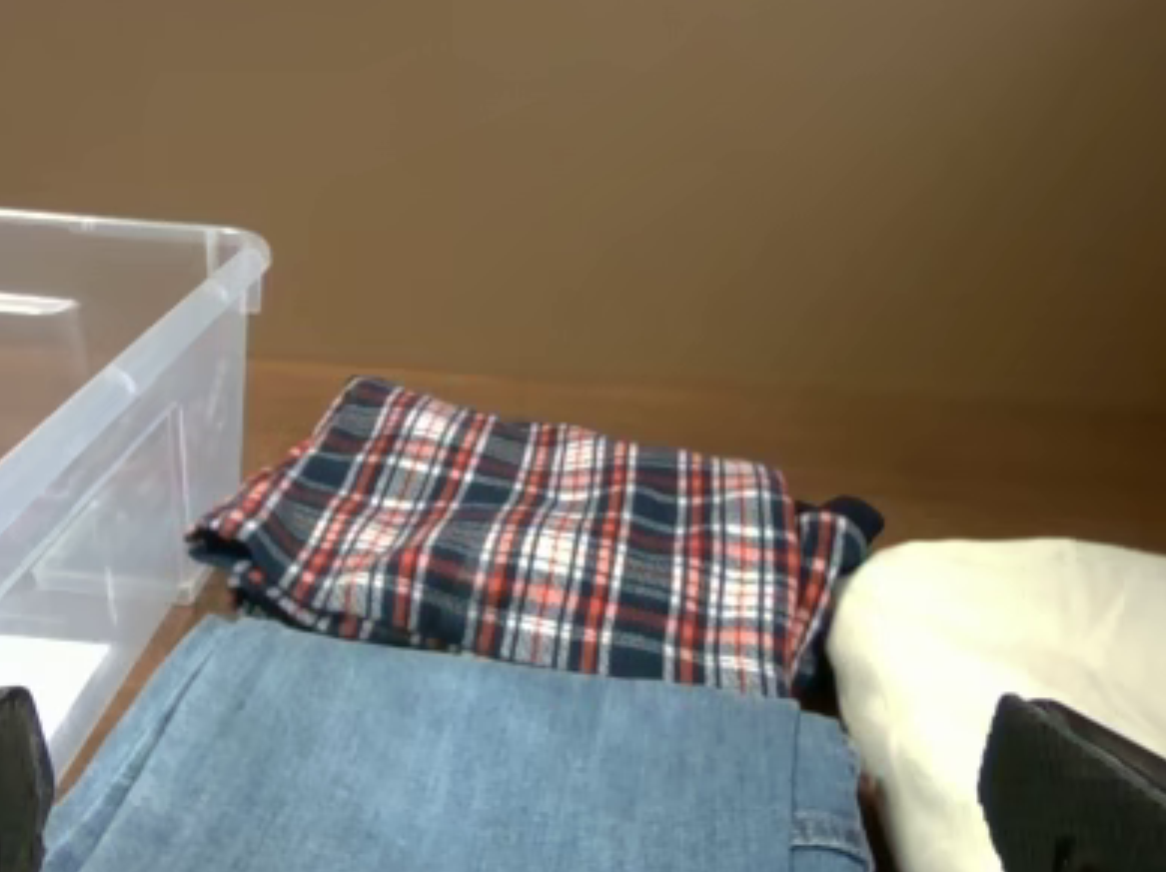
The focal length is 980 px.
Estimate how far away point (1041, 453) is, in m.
0.59
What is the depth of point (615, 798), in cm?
27.9
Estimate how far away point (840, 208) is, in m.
0.59
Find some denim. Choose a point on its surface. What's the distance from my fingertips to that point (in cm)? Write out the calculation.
Where the fingertips would meet: pixel (537, 740), depth: about 9.5 cm
Denim: pixel (340, 780), depth: about 27.9 cm
Ahead = object depth - fingertip depth = 27.9 - 9.5 = 18.4 cm
Right of the fingertips: about -5.7 cm
Down from the fingertips: about 7.9 cm
Straight-line distance = sqrt(ahead^2 + right^2 + down^2) = sqrt(18.4^2 + (-5.7)^2 + 7.9^2) = 20.8 cm
